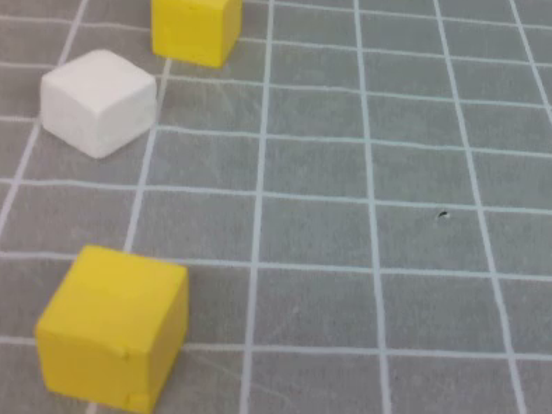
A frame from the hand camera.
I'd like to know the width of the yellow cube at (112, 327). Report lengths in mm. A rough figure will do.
It's about 50 mm across.

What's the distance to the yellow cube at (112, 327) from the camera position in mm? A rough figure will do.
Its depth is about 285 mm.

